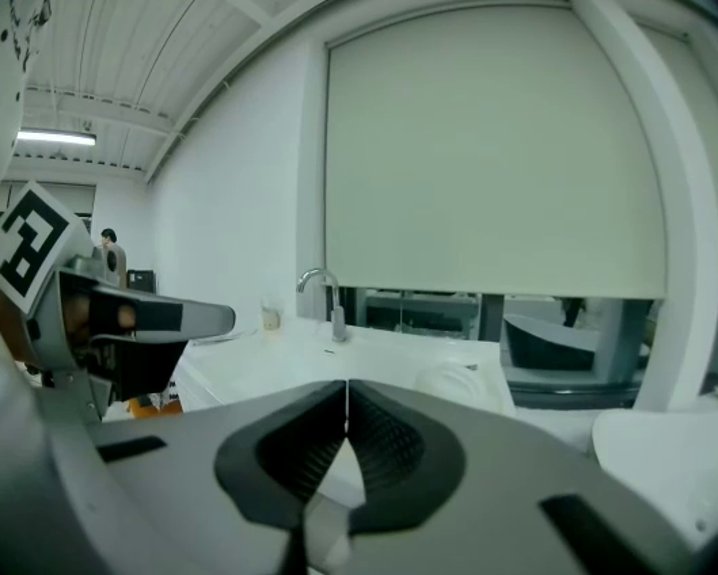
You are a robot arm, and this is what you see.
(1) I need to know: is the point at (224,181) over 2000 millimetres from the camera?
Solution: no
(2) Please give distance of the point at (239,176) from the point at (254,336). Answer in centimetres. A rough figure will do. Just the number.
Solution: 96
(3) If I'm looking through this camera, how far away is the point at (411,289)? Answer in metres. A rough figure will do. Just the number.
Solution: 0.84
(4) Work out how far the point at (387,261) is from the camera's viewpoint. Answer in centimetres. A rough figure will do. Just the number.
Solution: 87
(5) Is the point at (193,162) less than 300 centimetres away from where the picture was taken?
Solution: yes
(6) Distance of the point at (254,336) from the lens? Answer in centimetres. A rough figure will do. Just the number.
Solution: 77
